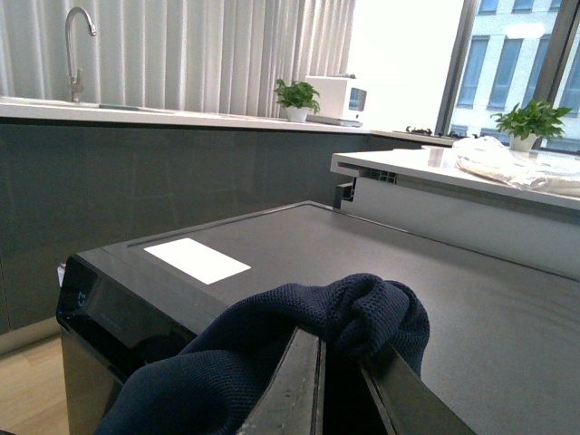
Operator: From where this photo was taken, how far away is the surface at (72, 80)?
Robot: About 1769mm
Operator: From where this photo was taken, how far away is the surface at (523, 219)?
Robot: About 632mm
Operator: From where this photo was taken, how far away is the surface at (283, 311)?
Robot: About 88mm
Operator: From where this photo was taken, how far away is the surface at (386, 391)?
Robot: About 66mm
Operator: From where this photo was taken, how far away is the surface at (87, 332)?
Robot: About 417mm
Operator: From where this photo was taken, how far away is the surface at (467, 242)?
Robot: About 695mm
